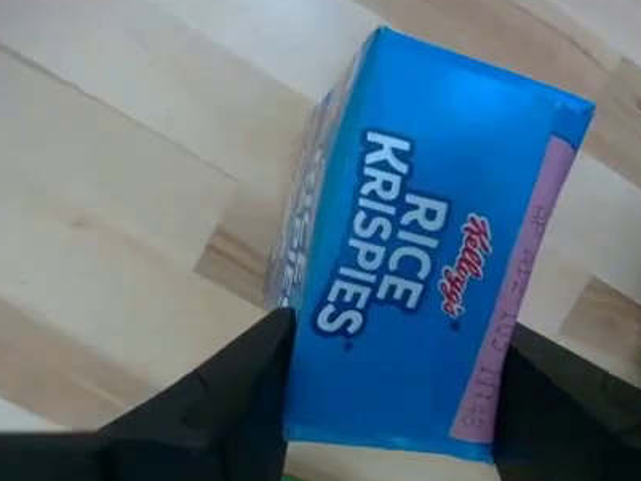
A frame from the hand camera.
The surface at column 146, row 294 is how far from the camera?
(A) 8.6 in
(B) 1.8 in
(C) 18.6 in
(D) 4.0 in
A
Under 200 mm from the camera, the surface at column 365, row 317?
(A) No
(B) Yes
B
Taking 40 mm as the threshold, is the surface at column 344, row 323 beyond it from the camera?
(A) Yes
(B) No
A
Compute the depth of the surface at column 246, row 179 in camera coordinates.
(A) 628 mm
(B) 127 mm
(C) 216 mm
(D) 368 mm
C
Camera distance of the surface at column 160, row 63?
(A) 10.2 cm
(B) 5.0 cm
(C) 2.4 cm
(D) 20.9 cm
D
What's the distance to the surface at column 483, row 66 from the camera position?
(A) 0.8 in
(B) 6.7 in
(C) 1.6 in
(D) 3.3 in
D
